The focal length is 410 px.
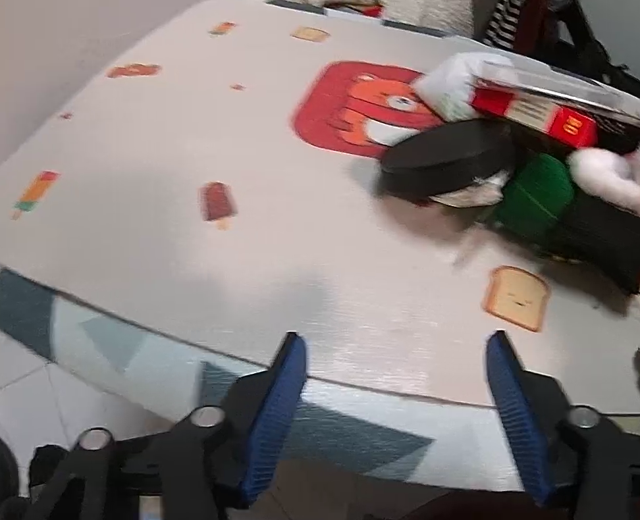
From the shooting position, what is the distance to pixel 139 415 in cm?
64.2

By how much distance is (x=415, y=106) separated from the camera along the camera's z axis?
0.36 metres

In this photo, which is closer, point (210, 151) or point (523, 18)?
point (210, 151)

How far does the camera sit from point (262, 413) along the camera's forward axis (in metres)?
0.08

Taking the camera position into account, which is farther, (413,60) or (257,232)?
(413,60)

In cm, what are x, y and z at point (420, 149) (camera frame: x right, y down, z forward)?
(6.4, -7.1, 24.9)

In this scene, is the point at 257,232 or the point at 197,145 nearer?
the point at 257,232

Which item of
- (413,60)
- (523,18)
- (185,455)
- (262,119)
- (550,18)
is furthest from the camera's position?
(550,18)

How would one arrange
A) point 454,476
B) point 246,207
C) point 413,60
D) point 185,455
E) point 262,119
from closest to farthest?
point 185,455, point 454,476, point 246,207, point 262,119, point 413,60

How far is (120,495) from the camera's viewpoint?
0.06 meters

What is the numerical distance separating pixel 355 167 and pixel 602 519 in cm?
27.7

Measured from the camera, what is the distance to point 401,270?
0.780 feet

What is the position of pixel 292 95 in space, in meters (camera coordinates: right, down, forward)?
(-0.030, -0.153, 0.359)

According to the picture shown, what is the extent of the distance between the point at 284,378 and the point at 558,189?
0.656 feet

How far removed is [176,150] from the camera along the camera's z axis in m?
0.30

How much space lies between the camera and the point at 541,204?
0.712 ft

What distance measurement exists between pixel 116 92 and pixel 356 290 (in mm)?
321

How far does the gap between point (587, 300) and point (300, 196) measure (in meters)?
0.21

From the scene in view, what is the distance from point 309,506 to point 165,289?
20.18 inches

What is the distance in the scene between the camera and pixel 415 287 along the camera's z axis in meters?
0.23

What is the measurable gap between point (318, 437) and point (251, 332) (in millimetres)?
64

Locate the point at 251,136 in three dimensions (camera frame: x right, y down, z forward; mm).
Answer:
(-57, -97, 313)

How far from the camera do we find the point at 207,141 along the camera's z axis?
12.09 inches
